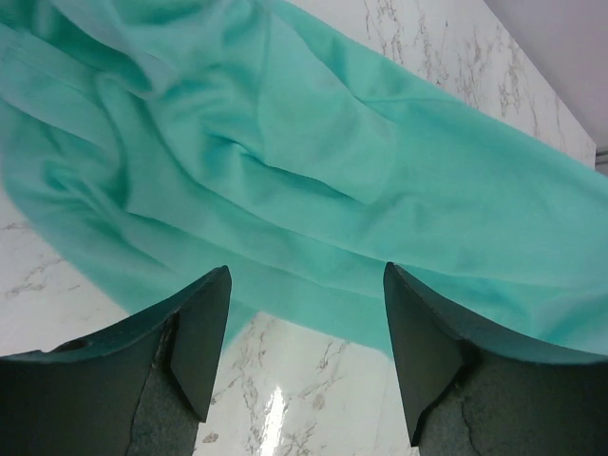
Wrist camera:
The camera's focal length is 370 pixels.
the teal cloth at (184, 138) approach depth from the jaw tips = 0.105 m
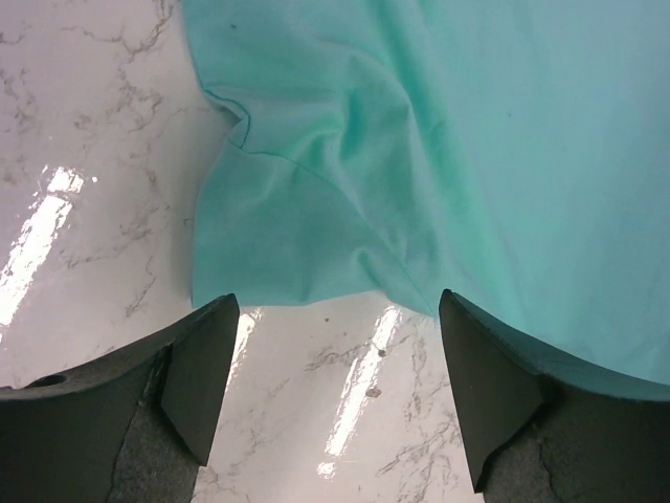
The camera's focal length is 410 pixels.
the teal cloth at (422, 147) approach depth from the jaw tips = 0.118 m
